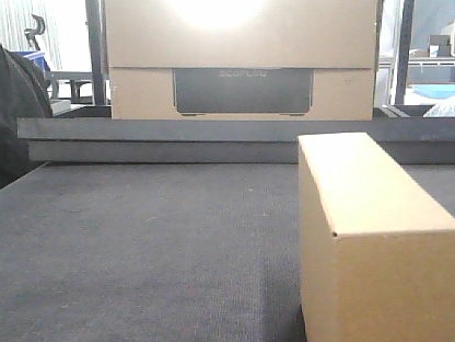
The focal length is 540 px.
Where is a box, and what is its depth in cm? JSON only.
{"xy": [298, 58], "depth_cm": 92.2}
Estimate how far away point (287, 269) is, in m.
0.54
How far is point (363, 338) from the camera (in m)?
0.23
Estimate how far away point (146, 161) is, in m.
0.96
